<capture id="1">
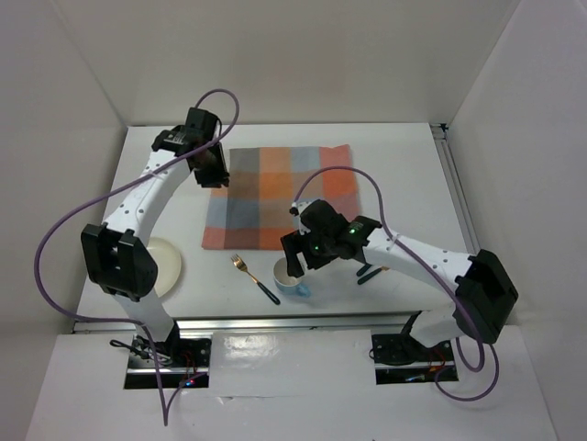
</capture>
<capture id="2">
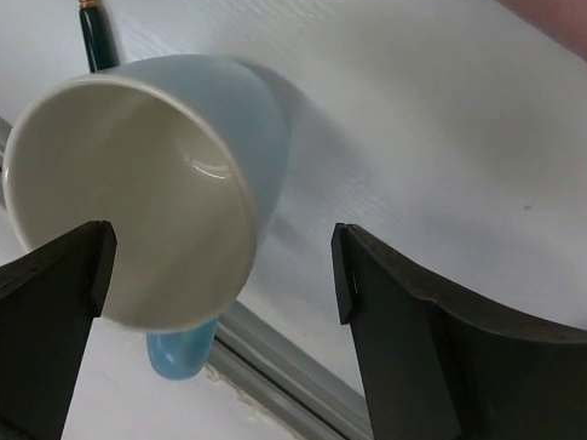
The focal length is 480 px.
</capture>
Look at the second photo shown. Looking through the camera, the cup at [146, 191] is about 203mm away.
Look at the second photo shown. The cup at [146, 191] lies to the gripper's left.
